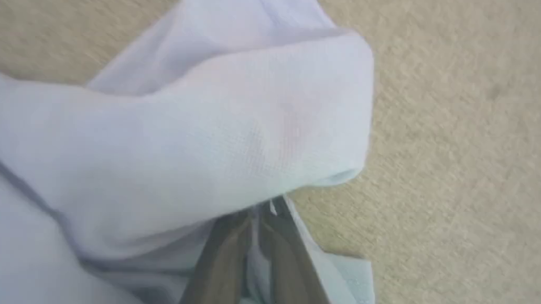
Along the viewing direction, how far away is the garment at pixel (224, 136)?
That's 85 millimeters.
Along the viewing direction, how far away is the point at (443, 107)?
That's 129 millimeters.
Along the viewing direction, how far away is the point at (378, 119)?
That's 121 millimeters.
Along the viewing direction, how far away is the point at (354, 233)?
That's 118 millimeters.
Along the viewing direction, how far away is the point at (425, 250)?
That's 126 millimeters.
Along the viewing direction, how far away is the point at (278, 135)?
That's 89 millimeters.
